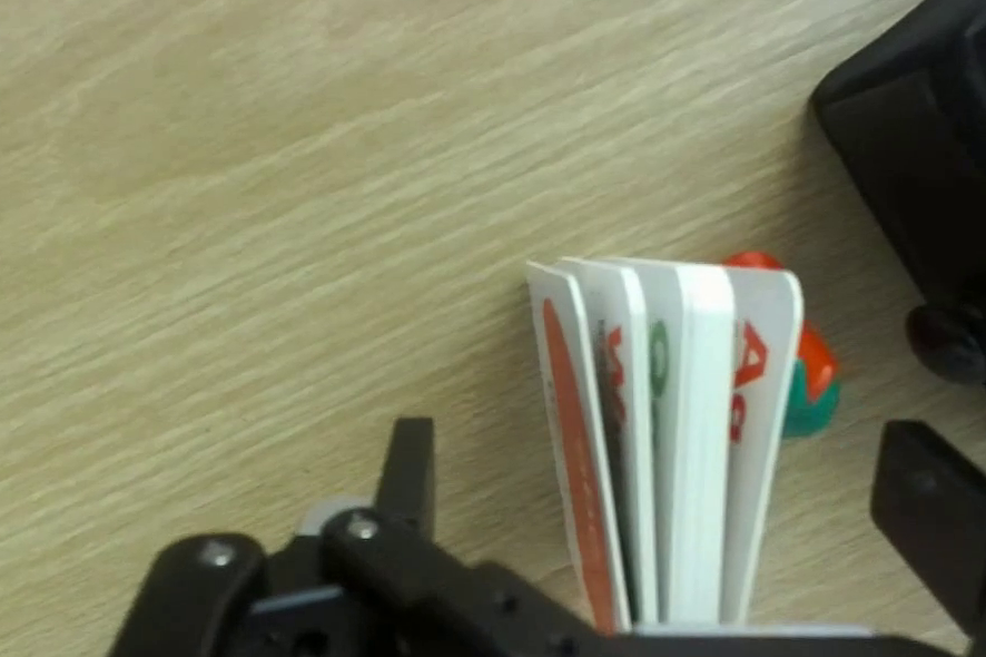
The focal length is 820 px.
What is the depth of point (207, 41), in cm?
21.3
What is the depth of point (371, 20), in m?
0.215
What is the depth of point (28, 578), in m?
0.231
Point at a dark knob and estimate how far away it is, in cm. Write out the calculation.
Position in the image: (956, 333)
Edge pixels: (932, 372), (972, 305)
Apparent size = sqrt((972 - 932)**2 + (372 - 305)**2) = 78 px
Real size ~ 1.9 cm
Depth = focal length * real size / apparent size = 820 * 1.9 / 78 = 20.0 cm
